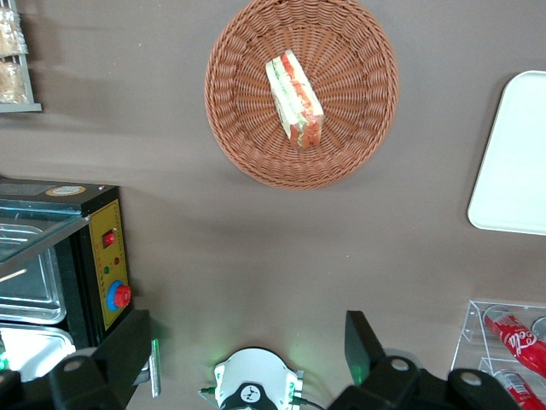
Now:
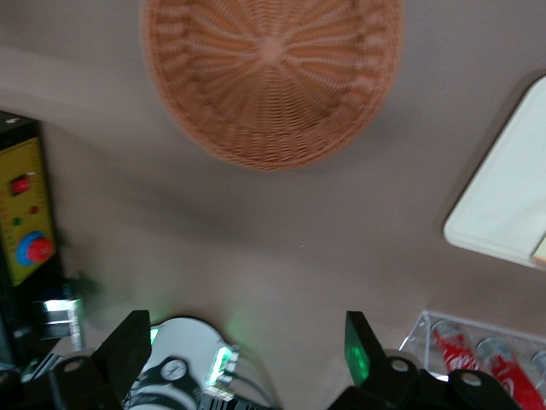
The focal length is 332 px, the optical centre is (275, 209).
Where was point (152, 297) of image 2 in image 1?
[218, 333]
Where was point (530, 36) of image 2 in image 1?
[492, 52]
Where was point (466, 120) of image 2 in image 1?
[461, 121]
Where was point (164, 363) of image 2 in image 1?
[240, 389]
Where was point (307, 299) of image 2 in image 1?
[360, 308]
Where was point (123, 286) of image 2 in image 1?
[190, 326]
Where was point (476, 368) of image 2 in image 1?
[536, 340]
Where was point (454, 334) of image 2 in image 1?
[505, 316]
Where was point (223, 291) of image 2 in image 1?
[282, 315]
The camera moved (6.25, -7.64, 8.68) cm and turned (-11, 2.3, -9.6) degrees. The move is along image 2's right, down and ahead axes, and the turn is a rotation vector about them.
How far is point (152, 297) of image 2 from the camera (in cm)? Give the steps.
Match in image 1: (218, 333)
Lens distortion: small
Without the rotation = (218, 333) rotated by (11, -2.3, 9.6) degrees = (193, 254)
Parallax in y = 254 - 297 = -43 px
Pixels from centre = 254 - 209 = 45 px
Depth = (focal length * move down - pixels from centre * move ahead) / parallax = (332 * (-7.64) - 45 * 8.68) / (-43) = (-2536.48 - 390.6) / (-43) = -2927.08 / (-43) = 68.1 cm
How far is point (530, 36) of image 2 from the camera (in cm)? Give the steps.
Match in image 1: (492, 52)
Lens distortion: small
Without the rotation = (492, 52) rotated by (11, -2.3, 9.6) degrees = (525, 14)
Parallax in y = 14 - 36 = -22 px
Pixels from centre = 14 - 209 = -195 px
Depth = (focal length * move down - pixels from centre * move ahead) / parallax = (332 * (-7.64) - (-195) * 8.68) / (-22) = (-2536.48 - (-1692.6)) / (-22) = -843.88 / (-22) = 38.4 cm
